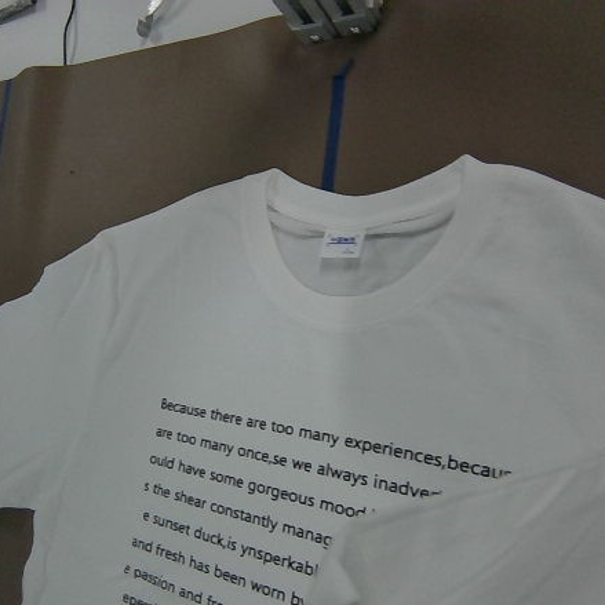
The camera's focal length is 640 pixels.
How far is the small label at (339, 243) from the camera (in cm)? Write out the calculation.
Real size ≈ 2.9 cm
Edges: (323, 243), (362, 245)
Size in the image = √((362 - 323)² + (245 - 243)²) = 39 px
Depth = focal length × real size / size in the image = 640 × 2.9 / 39 = 47.6 cm
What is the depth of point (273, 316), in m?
0.49
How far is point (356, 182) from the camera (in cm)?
47.1
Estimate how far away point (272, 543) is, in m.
0.46
